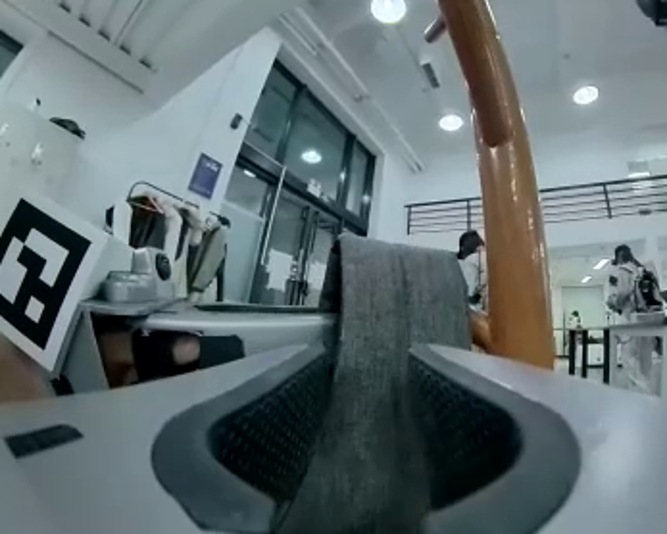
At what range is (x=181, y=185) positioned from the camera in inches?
107.01

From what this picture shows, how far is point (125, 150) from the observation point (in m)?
2.259

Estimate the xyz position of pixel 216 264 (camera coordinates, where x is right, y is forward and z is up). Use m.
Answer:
(-1.124, 2.737, 0.002)

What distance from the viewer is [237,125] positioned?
305.8cm

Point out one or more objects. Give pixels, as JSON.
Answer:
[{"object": "grey strap", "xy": [383, 342]}]

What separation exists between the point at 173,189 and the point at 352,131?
11.736 ft

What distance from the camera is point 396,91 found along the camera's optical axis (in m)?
4.350

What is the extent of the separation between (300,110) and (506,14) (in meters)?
3.469

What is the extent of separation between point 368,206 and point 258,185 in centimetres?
250.1

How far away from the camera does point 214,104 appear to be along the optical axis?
9.233 feet

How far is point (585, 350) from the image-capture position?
9.103 ft

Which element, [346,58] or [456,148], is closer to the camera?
[346,58]

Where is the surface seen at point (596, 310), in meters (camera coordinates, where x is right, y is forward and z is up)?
(4.746, 4.225, -1.049)

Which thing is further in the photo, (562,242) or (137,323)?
(562,242)

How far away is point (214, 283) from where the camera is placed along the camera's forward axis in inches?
111.50

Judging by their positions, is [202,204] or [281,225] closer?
[202,204]

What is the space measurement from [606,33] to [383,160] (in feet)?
15.163

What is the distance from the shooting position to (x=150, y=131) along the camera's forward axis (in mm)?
2394
